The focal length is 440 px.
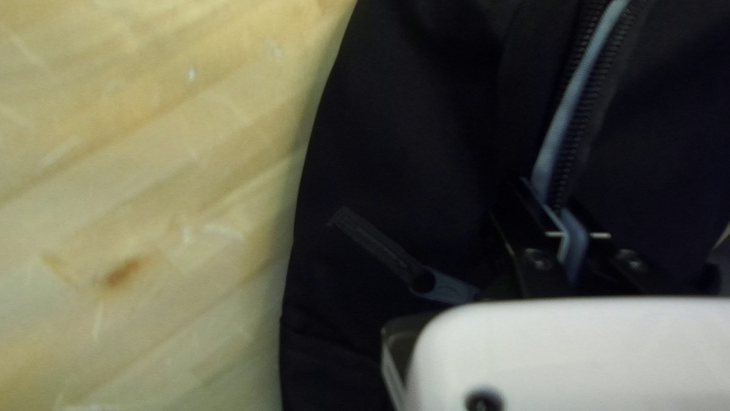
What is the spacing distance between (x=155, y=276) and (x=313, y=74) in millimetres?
144

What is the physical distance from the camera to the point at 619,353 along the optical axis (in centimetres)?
7.6

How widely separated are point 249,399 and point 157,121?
0.202 meters

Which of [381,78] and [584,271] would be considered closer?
[584,271]

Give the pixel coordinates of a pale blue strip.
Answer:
[572, 94]

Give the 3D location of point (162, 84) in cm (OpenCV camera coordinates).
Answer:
(-9.8, -5.9, 20.9)

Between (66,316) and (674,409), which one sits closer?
(674,409)

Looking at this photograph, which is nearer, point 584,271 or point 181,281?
point 584,271

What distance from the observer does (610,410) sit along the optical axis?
2.57 inches

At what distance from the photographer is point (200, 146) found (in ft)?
0.750

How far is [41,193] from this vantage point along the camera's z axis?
7.83 inches

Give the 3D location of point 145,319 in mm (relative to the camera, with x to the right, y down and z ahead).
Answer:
(-125, 65, 246)

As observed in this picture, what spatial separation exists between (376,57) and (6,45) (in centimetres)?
15.2

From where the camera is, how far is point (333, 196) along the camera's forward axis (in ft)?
0.676

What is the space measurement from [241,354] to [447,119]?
8.23 inches

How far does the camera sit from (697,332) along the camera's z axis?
8.2 cm

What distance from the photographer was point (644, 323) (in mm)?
85

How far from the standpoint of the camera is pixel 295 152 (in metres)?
0.258
